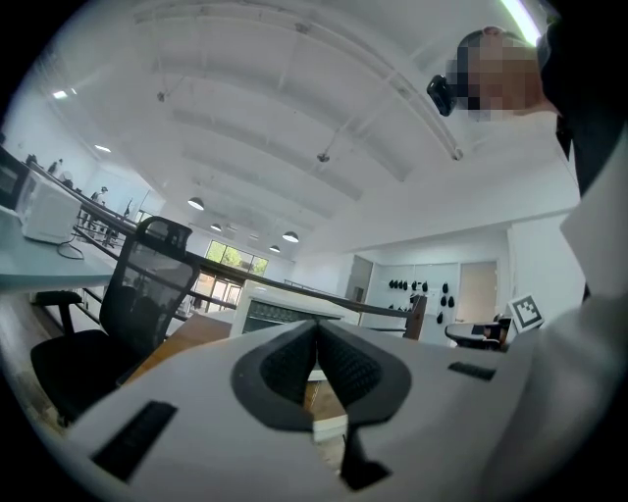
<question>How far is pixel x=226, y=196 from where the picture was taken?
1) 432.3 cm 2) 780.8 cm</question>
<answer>1) 432.3 cm</answer>
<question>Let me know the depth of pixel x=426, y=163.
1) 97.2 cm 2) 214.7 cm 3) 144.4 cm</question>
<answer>2) 214.7 cm</answer>
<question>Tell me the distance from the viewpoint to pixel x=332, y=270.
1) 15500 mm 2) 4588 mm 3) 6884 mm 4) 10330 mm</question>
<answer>2) 4588 mm</answer>
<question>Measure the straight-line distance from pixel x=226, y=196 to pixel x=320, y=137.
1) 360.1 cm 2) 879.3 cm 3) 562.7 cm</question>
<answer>1) 360.1 cm</answer>
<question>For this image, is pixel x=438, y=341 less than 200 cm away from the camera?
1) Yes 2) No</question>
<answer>2) No</answer>
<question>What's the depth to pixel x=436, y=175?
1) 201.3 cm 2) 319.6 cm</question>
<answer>1) 201.3 cm</answer>
